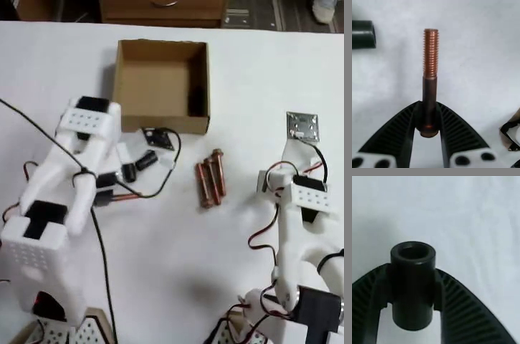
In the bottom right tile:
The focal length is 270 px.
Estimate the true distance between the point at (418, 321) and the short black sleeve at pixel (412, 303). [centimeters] Approximately 1.1cm
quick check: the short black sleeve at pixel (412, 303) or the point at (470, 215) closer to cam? The short black sleeve at pixel (412, 303)
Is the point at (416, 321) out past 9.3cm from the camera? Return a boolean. True
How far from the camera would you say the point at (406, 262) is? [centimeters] Approximately 11.6cm
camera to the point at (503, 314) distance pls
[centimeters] Approximately 15.3cm
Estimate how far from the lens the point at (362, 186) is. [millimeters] Approximately 144mm
